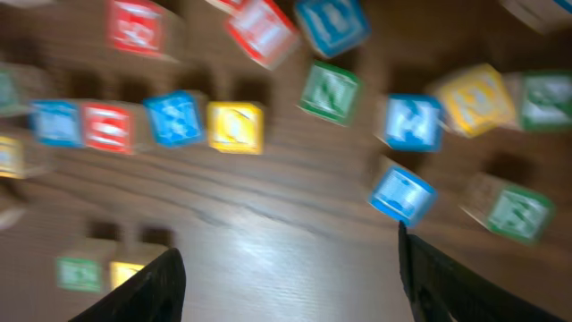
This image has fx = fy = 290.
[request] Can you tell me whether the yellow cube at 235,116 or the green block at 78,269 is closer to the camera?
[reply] The yellow cube, I think.
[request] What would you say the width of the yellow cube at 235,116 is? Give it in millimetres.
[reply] Maybe 35 mm.
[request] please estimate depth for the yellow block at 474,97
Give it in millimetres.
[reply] 167 mm, roughly.
